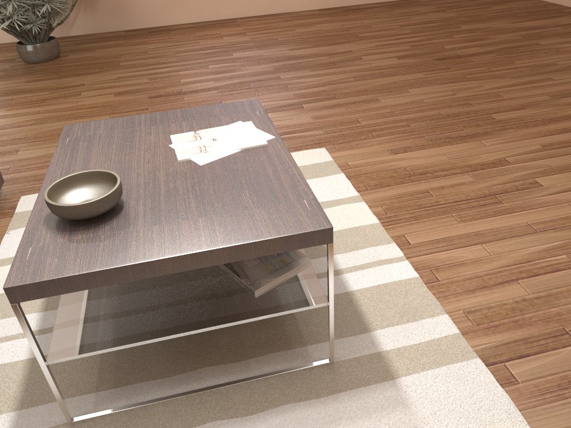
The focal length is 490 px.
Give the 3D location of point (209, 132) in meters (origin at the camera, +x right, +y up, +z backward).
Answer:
(-0.30, 0.32, -1.96)

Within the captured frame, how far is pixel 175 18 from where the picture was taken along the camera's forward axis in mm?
6501

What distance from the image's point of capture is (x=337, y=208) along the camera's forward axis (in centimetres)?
247

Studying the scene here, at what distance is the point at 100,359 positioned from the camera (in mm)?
1732

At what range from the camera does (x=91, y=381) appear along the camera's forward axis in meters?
1.65

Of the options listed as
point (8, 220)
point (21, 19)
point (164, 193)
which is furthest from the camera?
point (21, 19)

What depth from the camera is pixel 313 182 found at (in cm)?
271

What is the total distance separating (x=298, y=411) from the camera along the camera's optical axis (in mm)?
1510

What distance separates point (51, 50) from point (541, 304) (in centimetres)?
528

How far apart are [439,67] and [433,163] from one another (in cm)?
185

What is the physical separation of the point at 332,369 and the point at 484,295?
693mm

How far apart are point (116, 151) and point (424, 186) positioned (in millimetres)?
1571

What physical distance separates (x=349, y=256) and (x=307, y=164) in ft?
2.96

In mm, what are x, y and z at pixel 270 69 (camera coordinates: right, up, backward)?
(-141, 1330, -4562)

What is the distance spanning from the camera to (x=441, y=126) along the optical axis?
3.26 m

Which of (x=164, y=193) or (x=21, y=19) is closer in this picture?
(x=164, y=193)

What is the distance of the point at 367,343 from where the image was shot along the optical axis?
1.72 metres

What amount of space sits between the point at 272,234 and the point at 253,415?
0.59 meters

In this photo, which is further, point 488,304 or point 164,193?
point 488,304

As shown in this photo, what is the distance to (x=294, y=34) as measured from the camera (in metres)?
5.69

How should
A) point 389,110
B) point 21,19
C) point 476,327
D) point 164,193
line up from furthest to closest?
point 21,19
point 389,110
point 476,327
point 164,193

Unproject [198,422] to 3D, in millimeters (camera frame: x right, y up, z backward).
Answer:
(-263, -631, -1498)
